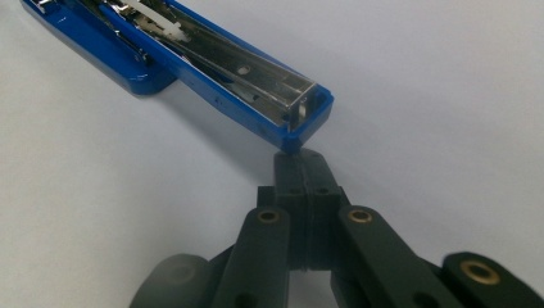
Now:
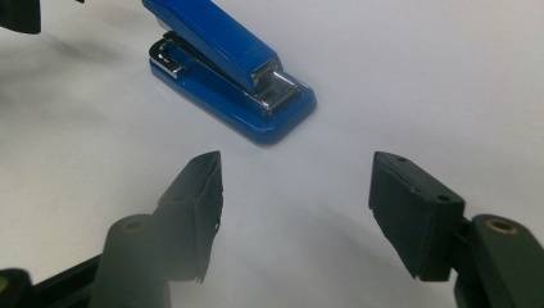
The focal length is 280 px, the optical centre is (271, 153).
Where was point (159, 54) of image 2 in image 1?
out of view
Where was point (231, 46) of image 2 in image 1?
out of view
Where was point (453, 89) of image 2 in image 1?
[358, 42]
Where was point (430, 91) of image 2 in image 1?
[333, 43]
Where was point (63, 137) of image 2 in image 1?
out of view
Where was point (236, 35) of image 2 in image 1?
out of view
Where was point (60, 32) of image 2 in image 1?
out of view
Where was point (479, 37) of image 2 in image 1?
out of view
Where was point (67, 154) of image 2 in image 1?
out of view
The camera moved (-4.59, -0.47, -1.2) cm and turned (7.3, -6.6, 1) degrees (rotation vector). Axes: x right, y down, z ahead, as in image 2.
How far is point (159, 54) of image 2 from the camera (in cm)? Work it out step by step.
In image 1: out of view, so can't triangulate
Estimated depth ≈ 20.5 cm
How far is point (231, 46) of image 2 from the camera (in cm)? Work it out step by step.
In image 1: out of view, so can't triangulate
Estimated depth ≈ 15.6 cm
